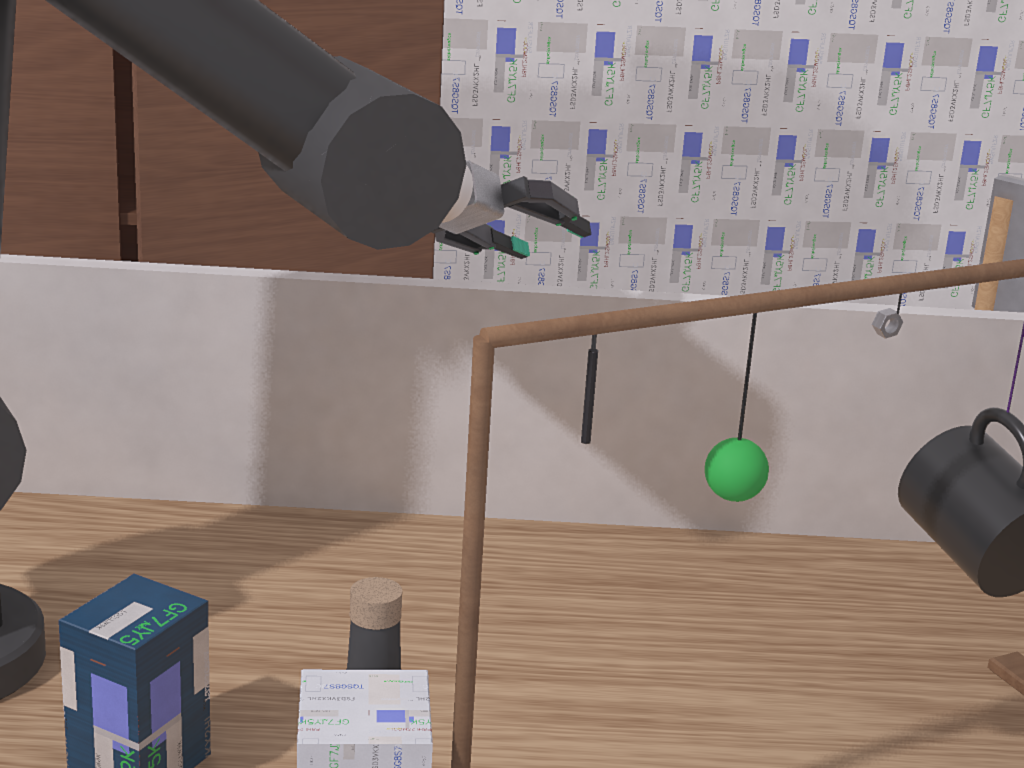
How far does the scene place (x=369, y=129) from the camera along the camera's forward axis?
3.639ft

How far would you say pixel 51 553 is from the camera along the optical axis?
1433 millimetres

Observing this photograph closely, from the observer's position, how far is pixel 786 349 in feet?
4.828

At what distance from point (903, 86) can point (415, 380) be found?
2.288m

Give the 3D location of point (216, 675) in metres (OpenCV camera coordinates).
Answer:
(-0.227, 0.224, 1.277)

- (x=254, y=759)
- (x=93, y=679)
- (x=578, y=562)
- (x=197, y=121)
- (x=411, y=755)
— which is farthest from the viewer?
(x=197, y=121)

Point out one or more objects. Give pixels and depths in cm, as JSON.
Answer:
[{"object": "box", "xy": [136, 678], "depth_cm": 108.1}]

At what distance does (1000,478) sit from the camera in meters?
1.122

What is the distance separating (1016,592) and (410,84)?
104.8 centimetres

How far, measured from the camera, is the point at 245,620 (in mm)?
1352

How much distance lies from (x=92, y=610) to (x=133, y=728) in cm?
8.3

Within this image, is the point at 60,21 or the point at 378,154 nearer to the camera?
the point at 378,154

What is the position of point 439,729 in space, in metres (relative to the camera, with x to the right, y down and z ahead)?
(-0.054, 0.256, 1.228)

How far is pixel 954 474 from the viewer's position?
1.137m

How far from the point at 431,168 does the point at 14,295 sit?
0.498 metres

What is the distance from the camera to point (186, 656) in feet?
3.695

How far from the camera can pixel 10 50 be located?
110.2 centimetres

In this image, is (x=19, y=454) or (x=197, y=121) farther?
(x=197, y=121)
